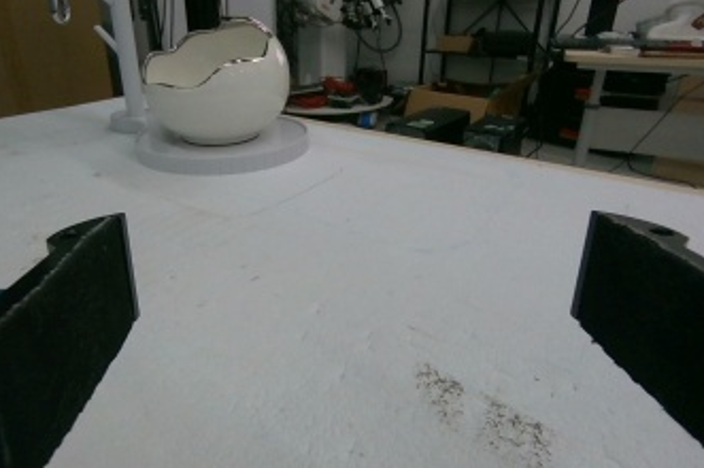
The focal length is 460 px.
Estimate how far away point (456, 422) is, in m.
0.161
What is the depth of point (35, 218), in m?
0.318
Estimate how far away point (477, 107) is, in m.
2.298
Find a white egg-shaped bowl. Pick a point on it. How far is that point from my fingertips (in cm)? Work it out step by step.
Where the fingertips would meet: pixel (340, 239), depth ≈ 11.2 cm
White egg-shaped bowl: pixel (218, 79), depth ≈ 37.1 cm
Ahead = object depth - fingertip depth = 37.1 - 11.2 = 25.9 cm
Right of the fingertips ≈ -7.7 cm
Down from the fingertips ≈ -11.3 cm
Total distance = √(ahead² + right² + down²) = √(25.9² + (-7.7)² + (-11.3)²) = 29.3 cm
